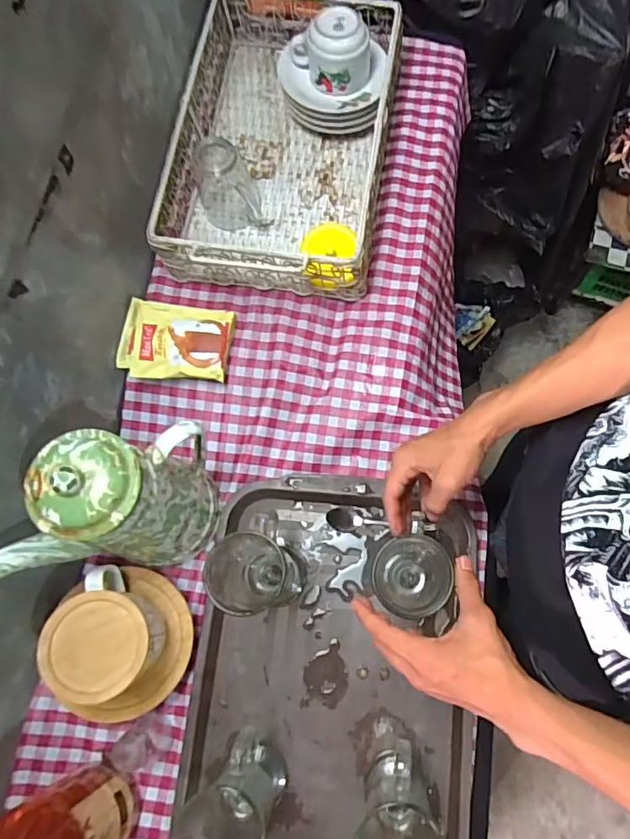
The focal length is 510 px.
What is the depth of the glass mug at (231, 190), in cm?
65.3
